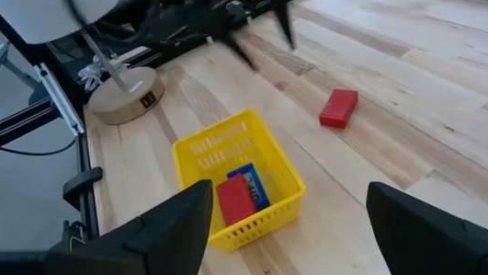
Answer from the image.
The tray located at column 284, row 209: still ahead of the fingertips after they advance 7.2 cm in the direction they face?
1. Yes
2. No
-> 1
